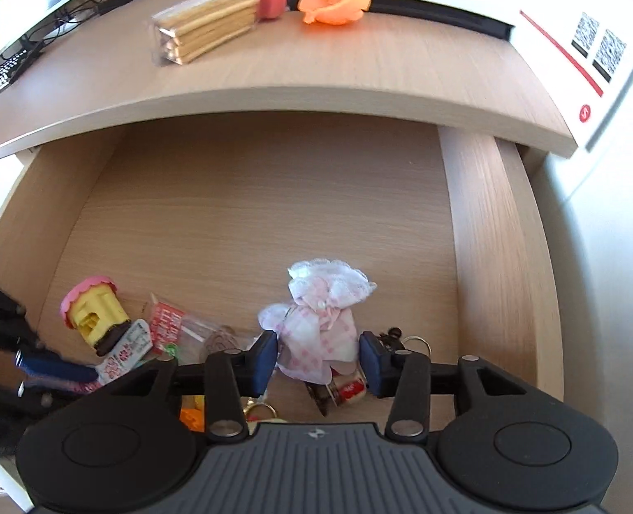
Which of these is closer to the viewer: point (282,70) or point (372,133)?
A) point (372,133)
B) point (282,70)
B
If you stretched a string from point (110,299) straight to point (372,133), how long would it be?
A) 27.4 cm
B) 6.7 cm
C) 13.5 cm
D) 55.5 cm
A
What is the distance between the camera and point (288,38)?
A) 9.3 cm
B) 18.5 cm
B
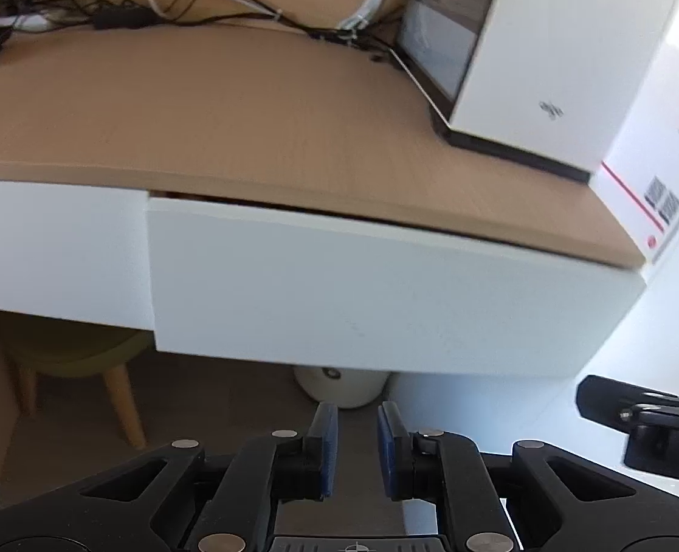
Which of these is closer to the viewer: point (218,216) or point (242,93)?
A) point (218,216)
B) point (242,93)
A
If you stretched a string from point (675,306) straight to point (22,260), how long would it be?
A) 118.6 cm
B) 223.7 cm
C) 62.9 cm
C
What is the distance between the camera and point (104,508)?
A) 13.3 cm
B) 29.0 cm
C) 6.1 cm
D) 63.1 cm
C
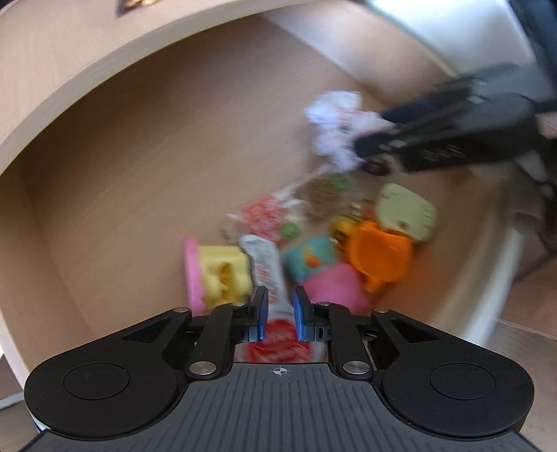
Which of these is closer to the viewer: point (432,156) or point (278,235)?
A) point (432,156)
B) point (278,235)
A
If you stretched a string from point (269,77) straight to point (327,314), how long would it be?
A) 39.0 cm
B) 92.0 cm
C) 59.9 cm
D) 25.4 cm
D
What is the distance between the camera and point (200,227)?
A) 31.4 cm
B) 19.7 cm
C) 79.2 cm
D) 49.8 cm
B
